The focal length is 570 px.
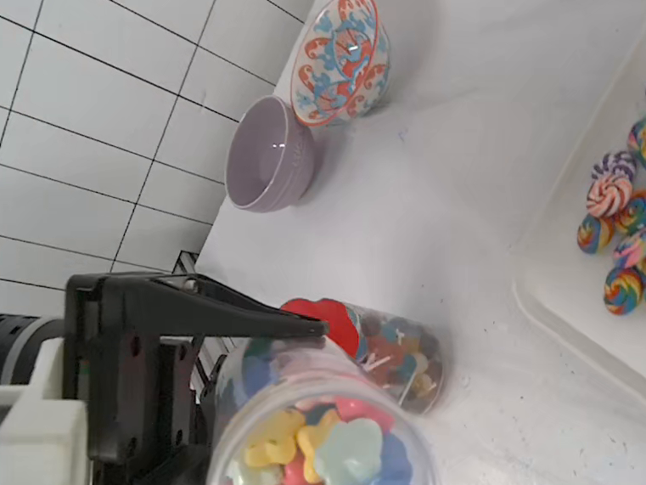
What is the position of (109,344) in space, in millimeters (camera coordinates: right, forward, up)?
(-83, 220, -38)

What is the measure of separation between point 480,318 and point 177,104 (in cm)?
47.2

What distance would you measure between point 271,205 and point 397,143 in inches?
5.63

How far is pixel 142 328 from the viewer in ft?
0.73

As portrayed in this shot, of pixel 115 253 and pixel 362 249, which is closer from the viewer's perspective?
pixel 362 249

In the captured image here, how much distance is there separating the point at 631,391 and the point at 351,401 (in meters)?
0.23

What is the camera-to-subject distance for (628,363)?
1.095 feet

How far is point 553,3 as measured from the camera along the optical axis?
435 mm

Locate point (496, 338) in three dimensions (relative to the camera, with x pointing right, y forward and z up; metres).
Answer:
(0.124, 0.406, -0.065)

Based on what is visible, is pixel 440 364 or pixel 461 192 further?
pixel 461 192

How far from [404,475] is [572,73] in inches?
13.57

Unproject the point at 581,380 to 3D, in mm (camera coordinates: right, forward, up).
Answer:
(162, 353, -82)

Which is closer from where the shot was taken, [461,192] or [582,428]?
[582,428]

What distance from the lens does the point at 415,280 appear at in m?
0.48

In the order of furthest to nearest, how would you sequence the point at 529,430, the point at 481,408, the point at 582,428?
the point at 481,408 → the point at 529,430 → the point at 582,428

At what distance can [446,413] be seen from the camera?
0.42 meters

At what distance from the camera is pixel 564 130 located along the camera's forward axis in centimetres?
40.4

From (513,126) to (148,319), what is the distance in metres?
0.32

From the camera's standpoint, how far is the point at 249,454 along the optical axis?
0.15 m

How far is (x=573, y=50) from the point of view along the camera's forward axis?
0.41m

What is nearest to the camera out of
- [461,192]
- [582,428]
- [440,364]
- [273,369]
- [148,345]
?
[273,369]

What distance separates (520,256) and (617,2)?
17.0 centimetres

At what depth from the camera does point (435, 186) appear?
48.5 cm
